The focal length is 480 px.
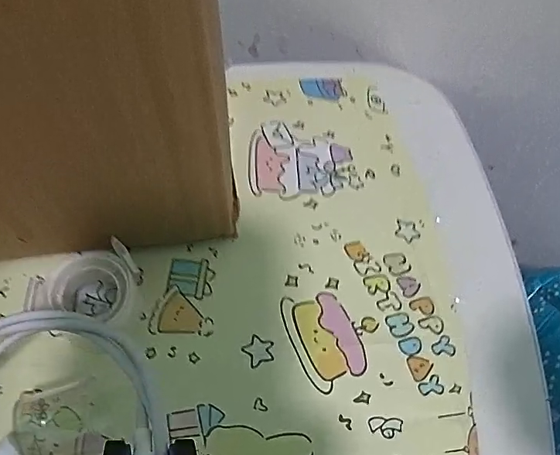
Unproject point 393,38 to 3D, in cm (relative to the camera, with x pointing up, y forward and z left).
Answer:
(12.8, 29.9, -8.2)

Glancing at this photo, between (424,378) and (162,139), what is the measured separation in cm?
14.3

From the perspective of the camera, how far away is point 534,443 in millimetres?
181

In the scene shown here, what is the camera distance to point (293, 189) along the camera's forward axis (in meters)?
0.239

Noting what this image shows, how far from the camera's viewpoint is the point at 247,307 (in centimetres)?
20.5

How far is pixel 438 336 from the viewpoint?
0.672 feet

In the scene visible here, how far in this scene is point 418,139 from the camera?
26.5 cm

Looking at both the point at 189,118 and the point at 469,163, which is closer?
the point at 189,118

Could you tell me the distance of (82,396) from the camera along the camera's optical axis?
17.6 cm

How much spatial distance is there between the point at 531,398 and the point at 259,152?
18.1cm

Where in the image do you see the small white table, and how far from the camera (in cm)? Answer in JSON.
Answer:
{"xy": [493, 424], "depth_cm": 18.5}

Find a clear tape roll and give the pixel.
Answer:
(93, 285)

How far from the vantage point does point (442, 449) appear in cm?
17.8

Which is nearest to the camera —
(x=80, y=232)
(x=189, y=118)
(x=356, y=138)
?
(x=189, y=118)

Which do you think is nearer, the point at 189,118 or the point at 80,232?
the point at 189,118

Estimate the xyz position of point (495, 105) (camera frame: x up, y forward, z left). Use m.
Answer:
(0.092, 0.312, -0.159)

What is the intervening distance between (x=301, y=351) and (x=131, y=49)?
5.29 inches

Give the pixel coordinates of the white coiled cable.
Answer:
(136, 370)

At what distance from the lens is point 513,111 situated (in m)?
0.308

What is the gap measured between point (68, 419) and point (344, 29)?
0.937 ft
